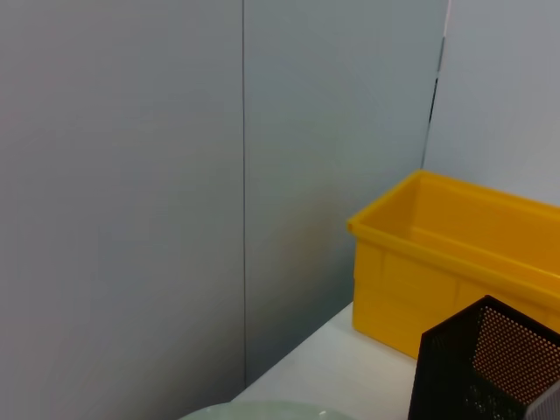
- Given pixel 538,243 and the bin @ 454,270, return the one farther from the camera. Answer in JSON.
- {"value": "pixel 538,243"}
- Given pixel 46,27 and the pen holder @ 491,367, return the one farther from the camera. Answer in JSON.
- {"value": "pen holder @ 491,367"}
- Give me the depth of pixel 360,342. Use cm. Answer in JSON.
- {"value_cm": 48.1}
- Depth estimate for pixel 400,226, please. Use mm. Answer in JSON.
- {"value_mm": 516}
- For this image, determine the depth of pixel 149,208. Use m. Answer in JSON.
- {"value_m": 0.354}
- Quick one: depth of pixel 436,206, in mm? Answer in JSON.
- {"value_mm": 522}
